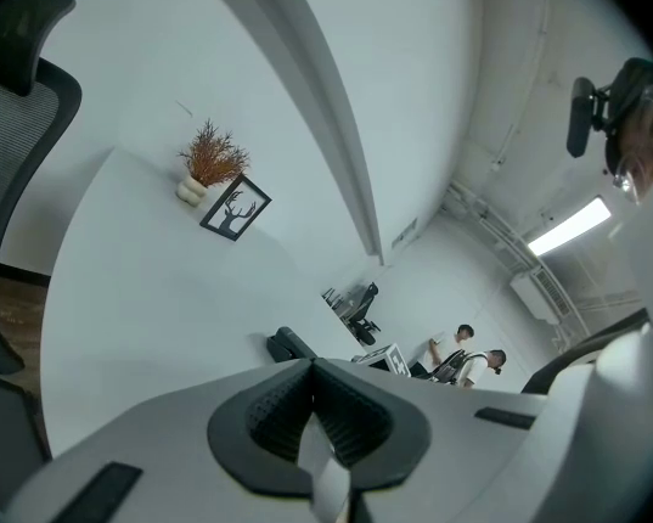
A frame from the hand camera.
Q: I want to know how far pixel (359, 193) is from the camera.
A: 1.44m
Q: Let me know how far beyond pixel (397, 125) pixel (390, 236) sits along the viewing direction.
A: 1.32m
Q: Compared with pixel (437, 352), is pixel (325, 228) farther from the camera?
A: no
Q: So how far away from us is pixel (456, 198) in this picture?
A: 2.49m
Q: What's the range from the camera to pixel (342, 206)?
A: 1.42m
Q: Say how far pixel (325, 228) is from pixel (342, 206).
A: 0.22m
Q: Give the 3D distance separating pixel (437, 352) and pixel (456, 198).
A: 2.39m
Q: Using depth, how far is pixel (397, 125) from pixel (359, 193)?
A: 0.59m
